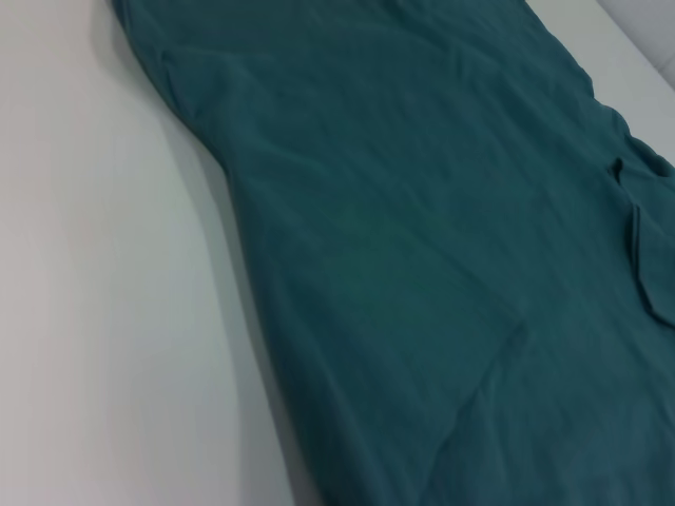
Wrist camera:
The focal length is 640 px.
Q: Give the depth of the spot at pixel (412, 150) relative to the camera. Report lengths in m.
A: Relative to the camera, the spot at pixel (412, 150) sits at a depth of 0.371 metres.
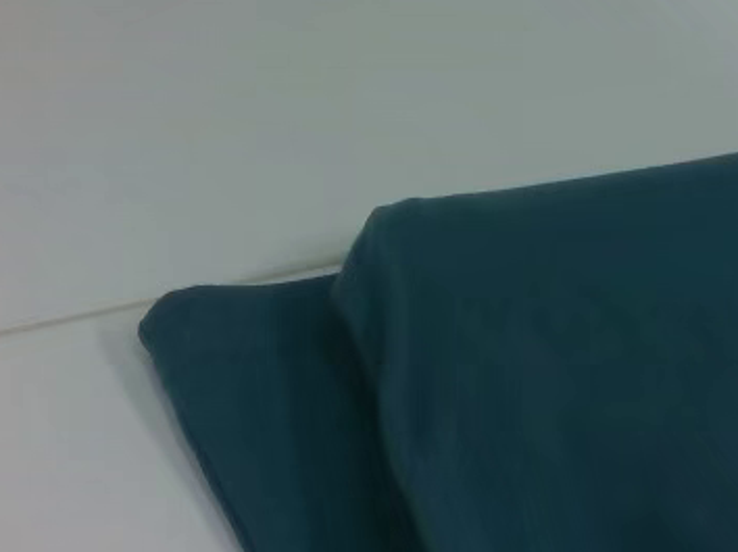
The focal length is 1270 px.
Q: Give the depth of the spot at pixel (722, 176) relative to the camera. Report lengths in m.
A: Relative to the camera, the spot at pixel (722, 176) sits at a depth of 0.396 metres.
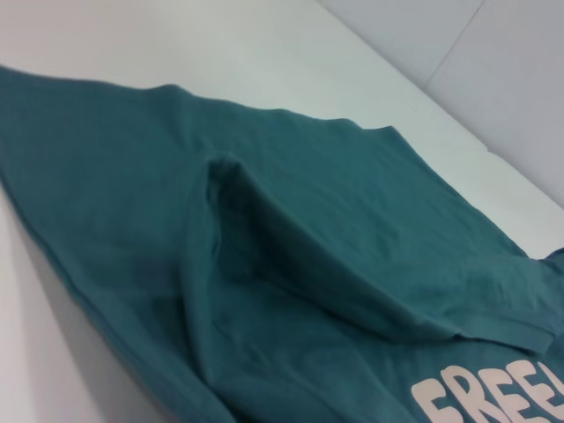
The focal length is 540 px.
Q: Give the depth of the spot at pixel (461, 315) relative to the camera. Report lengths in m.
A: Relative to the camera, the spot at pixel (461, 315) sits at a depth of 0.431 metres.
